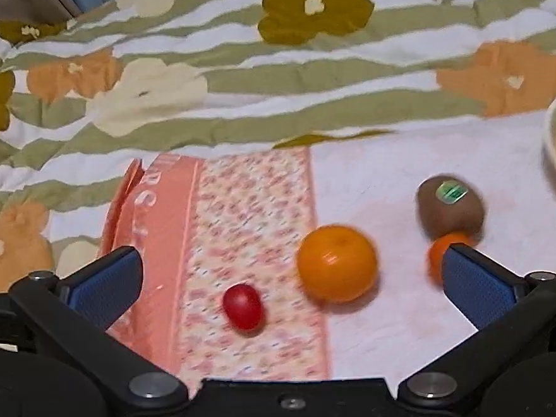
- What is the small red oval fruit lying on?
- The pink patterned cloth
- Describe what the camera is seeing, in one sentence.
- A black gripper with blue pads is open over a few small fruits, including an orange one and a brown one with a green sticker, on a pink and white cloth beside a floral striped fabric.
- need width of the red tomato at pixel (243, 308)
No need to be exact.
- Around 3 cm.
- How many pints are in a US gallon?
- There are 8 pints in a US gallon.
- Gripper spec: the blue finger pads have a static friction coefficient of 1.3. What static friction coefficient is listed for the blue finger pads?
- 1.3
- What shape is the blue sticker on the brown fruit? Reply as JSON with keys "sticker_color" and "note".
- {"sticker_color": "green", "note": "The sticker on the brown fruit is green, not blue, and looks roughly oval."}
